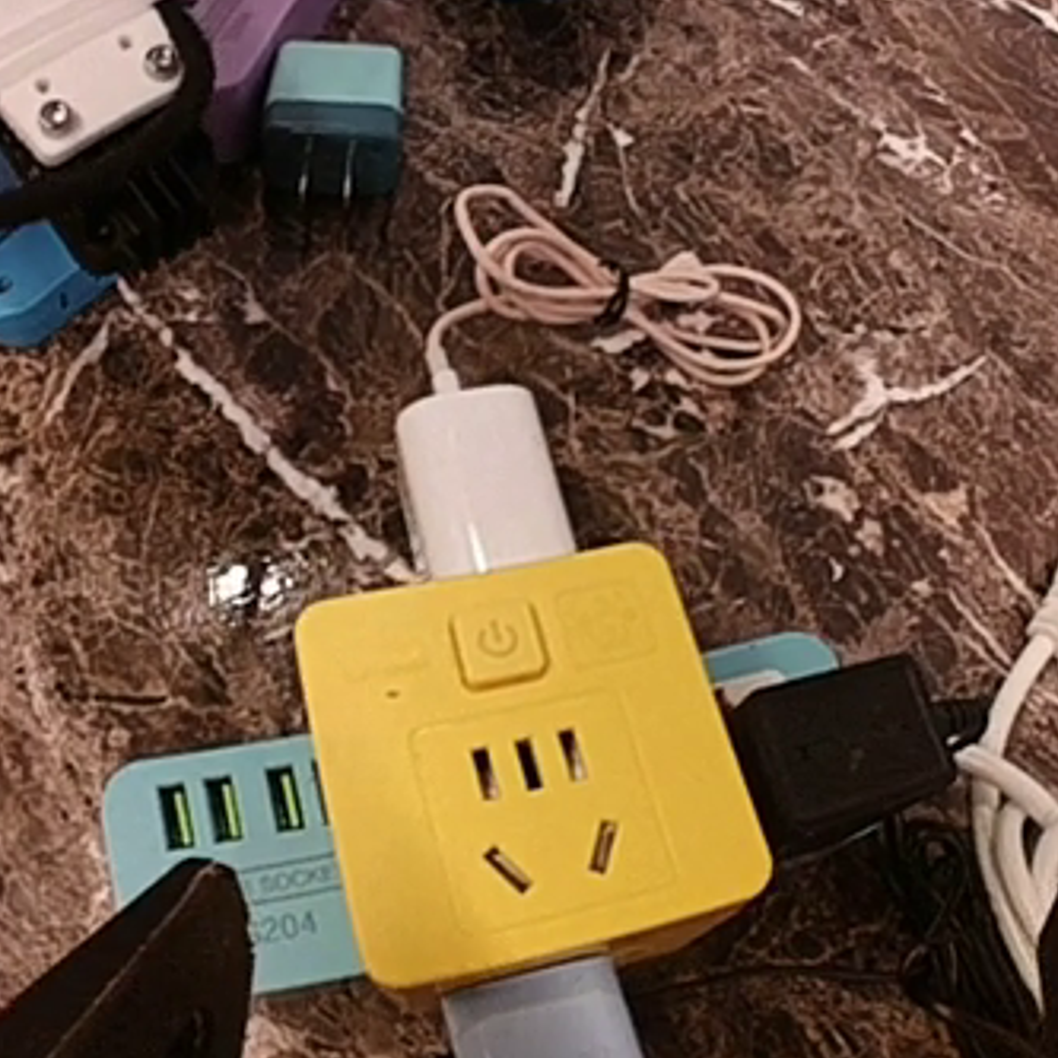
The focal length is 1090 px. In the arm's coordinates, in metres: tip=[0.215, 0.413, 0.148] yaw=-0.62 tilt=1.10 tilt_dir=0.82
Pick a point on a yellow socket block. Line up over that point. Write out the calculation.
Yellow socket block: pixel (538, 805)
Spot straight below the gripper: (551, 984)
Offset right in the image ≈ -0.005 m
Offset up in the image ≈ 0.024 m
Image right, in the arm's axes = (cos(yaw), sin(yaw)) = (cos(-0.62), sin(-0.62)) = (0.814, -0.581)
Image up, in the arm's axes = (-sin(yaw), cos(yaw)) = (0.581, 0.814)
Move = offset right · image right + offset up · image up = -0.005 · (0.814, -0.581) + 0.024 · (0.581, 0.814) = (0.010, 0.022) m
Goal = tip + move = (0.215, 0.413) + (0.010, 0.022) = (0.225, 0.435) m
Distance to move = √(0.010² + 0.022²) = 0.024 m
Already lined up (within 0.02 m)? 0.024 ≥ 0.02, so no
